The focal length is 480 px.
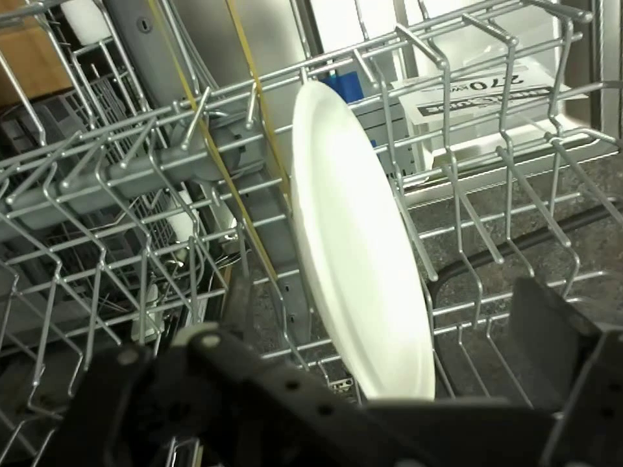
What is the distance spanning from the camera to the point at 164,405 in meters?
0.111

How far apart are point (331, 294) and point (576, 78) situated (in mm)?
657

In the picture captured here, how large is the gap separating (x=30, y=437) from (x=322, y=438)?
430 millimetres

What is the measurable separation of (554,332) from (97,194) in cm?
27.5

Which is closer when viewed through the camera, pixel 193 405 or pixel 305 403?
pixel 305 403

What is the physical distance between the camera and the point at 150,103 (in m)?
0.324

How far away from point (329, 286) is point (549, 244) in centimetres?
103.4

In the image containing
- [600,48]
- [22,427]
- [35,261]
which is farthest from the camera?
[600,48]

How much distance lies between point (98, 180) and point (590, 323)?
272 mm

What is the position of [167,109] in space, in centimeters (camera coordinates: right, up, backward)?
(-9.1, 7.8, -29.7)

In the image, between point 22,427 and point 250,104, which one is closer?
point 250,104

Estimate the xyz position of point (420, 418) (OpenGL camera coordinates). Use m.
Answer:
(0.021, -0.036, -0.094)

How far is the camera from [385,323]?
0.860 feet

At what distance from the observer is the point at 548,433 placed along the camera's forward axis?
9.1 cm

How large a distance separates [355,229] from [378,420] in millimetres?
195

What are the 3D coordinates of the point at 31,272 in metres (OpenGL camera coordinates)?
(-0.219, -0.030, -0.361)

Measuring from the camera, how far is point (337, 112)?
264mm

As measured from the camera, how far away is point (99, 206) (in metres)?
0.316

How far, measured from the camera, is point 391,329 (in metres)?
0.267

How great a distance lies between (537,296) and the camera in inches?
5.84

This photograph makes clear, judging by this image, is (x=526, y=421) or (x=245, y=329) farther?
(x=245, y=329)

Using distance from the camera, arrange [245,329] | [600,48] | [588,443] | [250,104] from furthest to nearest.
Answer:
[600,48] → [250,104] → [245,329] → [588,443]

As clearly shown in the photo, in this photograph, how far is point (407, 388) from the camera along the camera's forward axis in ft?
0.792
